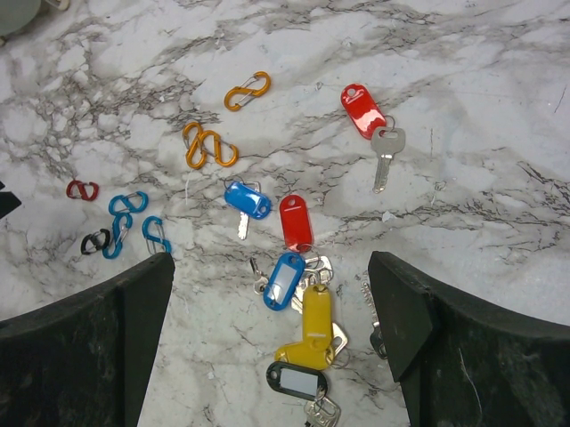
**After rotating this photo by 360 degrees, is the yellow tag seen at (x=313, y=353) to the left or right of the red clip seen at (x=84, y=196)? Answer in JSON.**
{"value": "right"}

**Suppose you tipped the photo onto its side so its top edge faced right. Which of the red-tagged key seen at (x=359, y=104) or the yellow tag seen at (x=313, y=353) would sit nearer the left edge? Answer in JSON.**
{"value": "the yellow tag"}

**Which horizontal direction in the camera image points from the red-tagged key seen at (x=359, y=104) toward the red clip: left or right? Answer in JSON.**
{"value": "left"}

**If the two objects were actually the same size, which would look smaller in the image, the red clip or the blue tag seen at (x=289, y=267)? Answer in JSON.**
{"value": "the red clip"}

